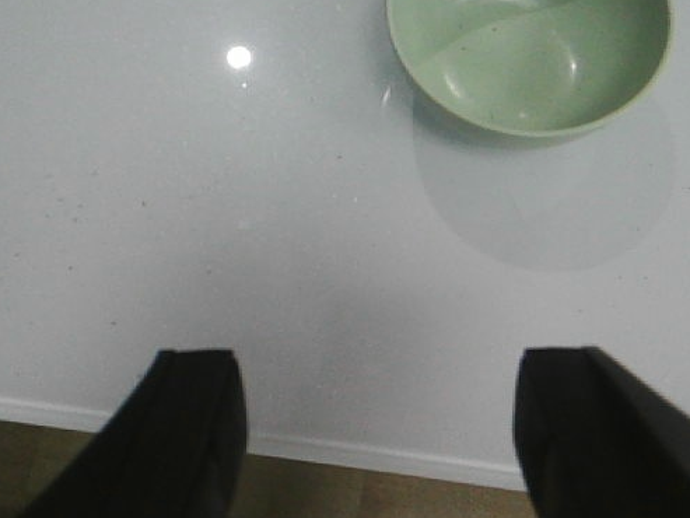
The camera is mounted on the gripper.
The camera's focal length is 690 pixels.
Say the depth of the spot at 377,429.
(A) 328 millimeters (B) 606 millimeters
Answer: (A) 328 millimeters
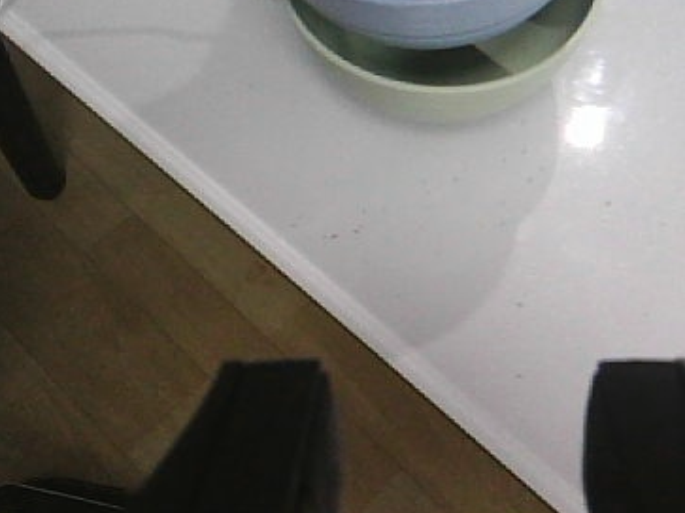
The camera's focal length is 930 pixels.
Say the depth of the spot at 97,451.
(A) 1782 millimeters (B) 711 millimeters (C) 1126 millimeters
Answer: (C) 1126 millimeters
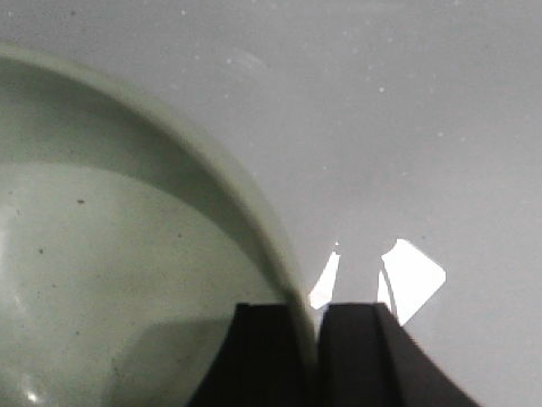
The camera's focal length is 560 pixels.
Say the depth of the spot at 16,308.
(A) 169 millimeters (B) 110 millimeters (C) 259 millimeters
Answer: (A) 169 millimeters
